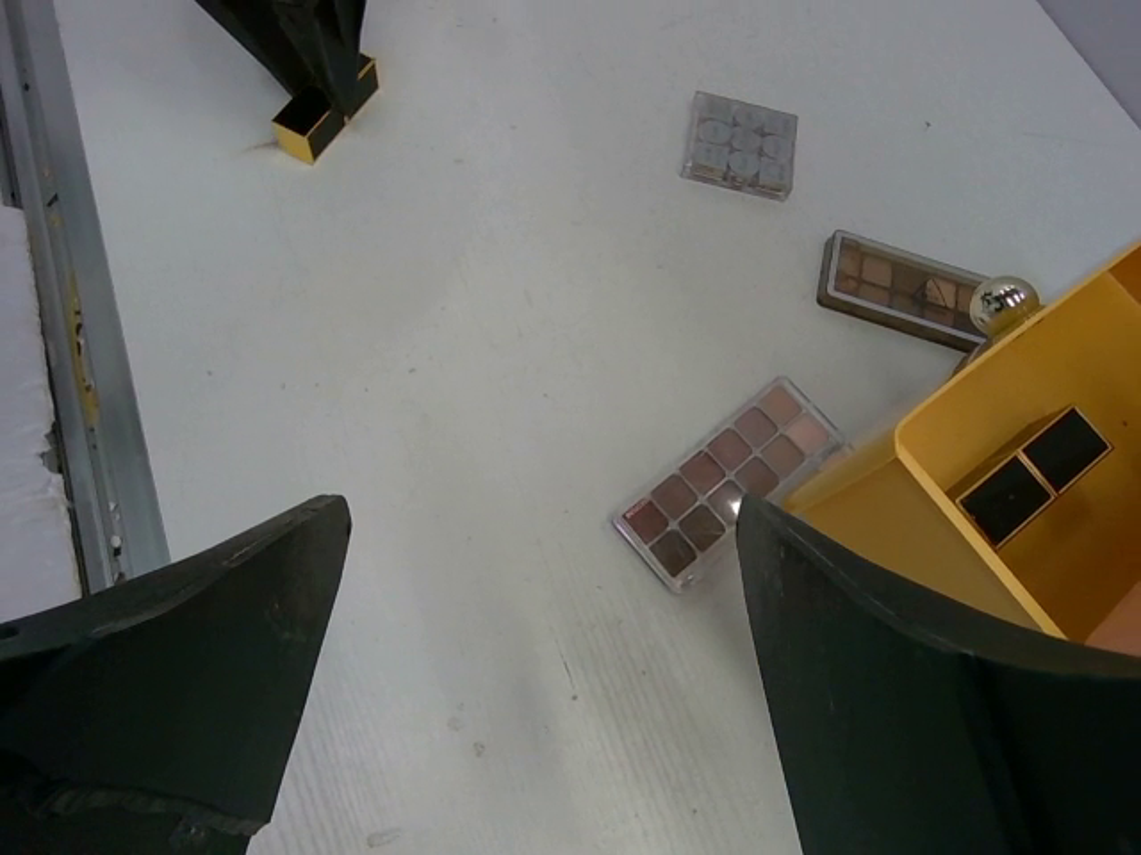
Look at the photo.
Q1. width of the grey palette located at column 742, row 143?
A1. 68 millimeters

